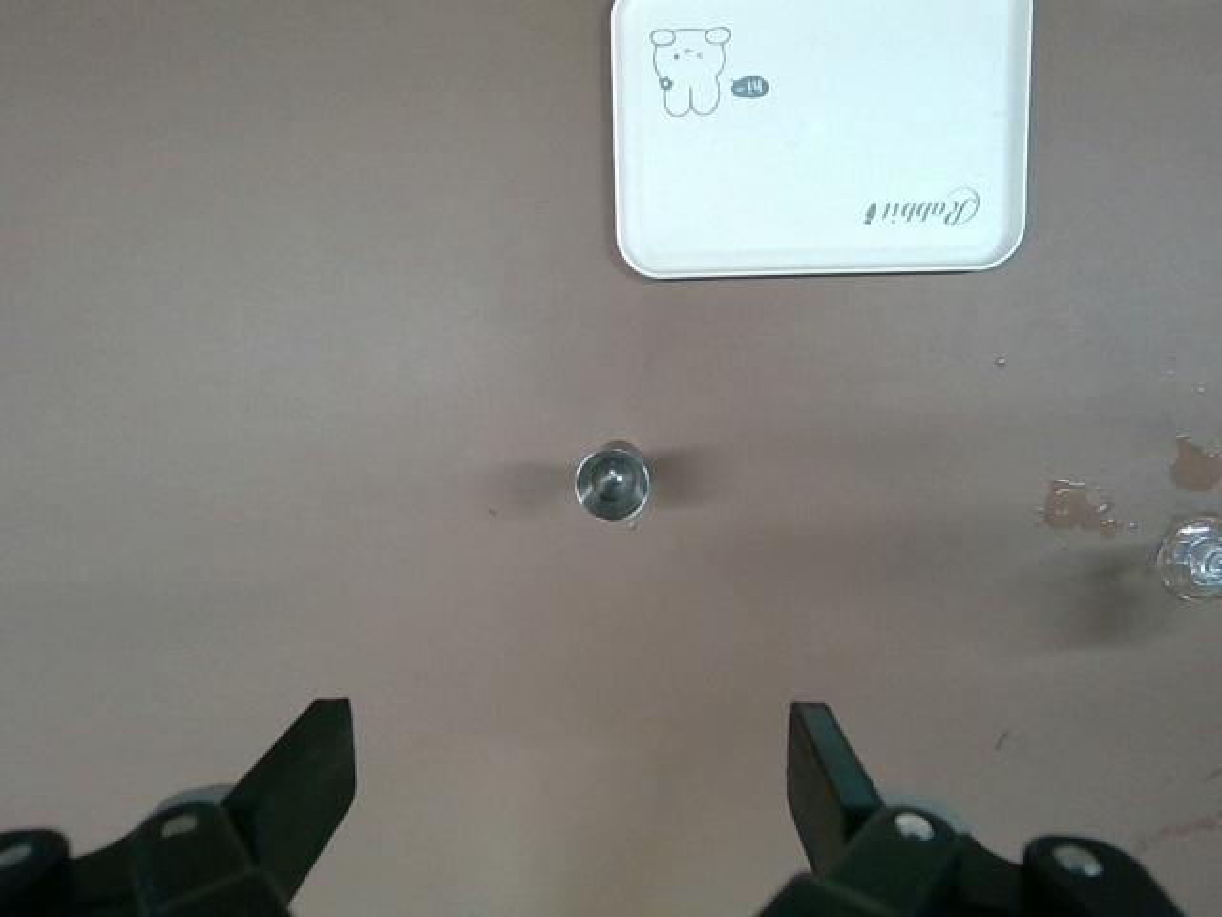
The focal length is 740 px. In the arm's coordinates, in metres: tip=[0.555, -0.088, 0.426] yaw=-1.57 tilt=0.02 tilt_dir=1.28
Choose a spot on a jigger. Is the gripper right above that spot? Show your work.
Jigger: pixel (611, 480)
Spot straight below the gripper: (616, 506)
Error right in the image ≈ -0.003 m
Error up in the image ≈ 0.020 m
Image right, in the arm's axes = (cos(yaw), sin(yaw)) = (cos(-1.57), sin(-1.57)) = (0.001, -1.000)
Image up, in the arm's axes = (-sin(yaw), cos(yaw)) = (1.000, 0.001)
Move = error right * image right + error up * image up = -0.003 * (0.001, -1.000) + 0.020 * (1.000, 0.001) = (0.020, 0.003) m
Goal = tip + move = (0.555, -0.088) + (0.020, 0.003) = (0.575, -0.085) m
Length of the move = sqrt(0.020^2 + 0.003^2) = 0.02022 m
Lined up (within 0.02 m)? 0.02022 >= 0.02, so no
